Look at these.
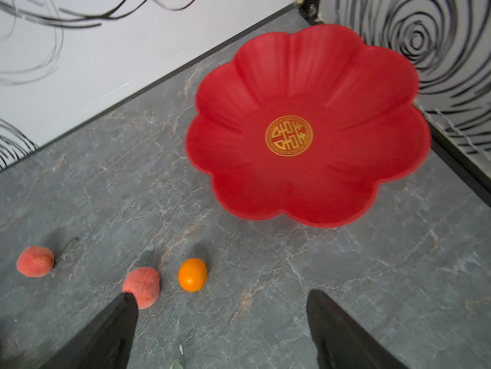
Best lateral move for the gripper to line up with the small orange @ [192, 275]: left.
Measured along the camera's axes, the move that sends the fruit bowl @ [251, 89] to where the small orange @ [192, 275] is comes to 75 mm left, 221 mm down and 82 mm back.
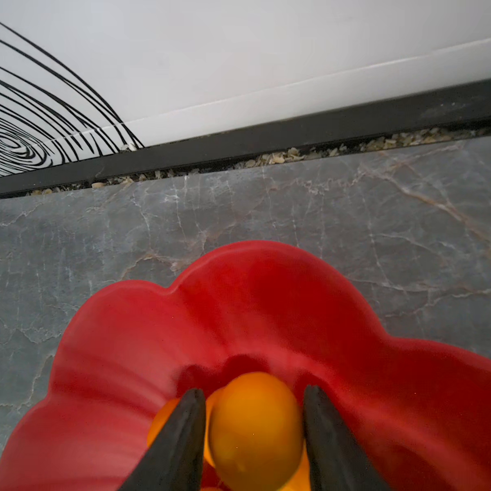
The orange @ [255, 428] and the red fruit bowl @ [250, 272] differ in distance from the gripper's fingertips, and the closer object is the orange.
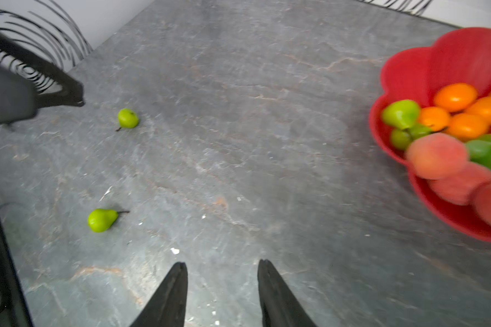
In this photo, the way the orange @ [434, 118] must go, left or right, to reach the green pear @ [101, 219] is left.
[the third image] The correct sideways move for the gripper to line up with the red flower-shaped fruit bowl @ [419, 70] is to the right.
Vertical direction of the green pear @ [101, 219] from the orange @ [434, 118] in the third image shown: down
